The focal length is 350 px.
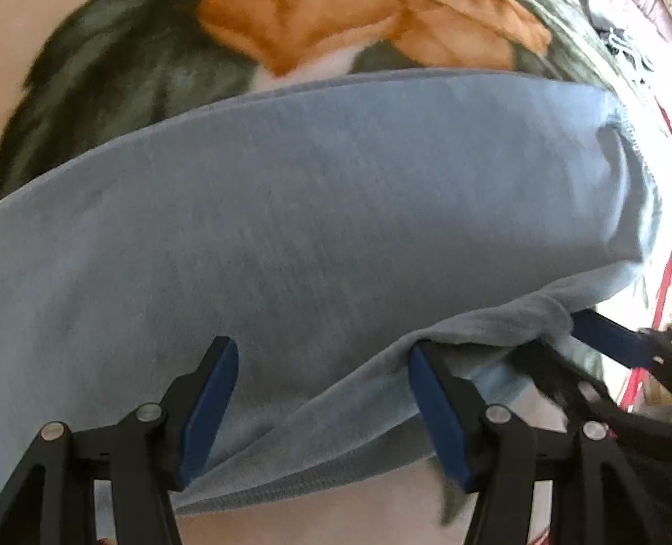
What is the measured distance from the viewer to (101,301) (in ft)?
0.39

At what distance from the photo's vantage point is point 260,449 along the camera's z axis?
0.381ft

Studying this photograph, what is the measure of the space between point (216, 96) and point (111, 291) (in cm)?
10.8

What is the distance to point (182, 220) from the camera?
5.28 inches

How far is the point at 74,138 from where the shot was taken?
13.1 centimetres

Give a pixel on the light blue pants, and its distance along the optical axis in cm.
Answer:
(307,219), 14.7 cm

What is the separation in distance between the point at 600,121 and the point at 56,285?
39.8 cm

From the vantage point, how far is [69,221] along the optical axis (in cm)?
11.7

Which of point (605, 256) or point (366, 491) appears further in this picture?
point (605, 256)

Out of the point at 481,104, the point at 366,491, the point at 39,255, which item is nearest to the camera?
the point at 39,255

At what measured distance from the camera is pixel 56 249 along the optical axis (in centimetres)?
11.3

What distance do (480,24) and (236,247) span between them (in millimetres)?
274

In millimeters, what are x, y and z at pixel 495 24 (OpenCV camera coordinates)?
(147, -220, 230)

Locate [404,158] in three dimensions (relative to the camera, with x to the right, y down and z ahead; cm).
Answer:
(3.4, -5.5, 16.0)

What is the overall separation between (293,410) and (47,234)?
130mm

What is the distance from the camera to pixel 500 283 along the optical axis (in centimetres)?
16.2

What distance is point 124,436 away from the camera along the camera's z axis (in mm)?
64

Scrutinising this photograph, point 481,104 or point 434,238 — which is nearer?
point 434,238
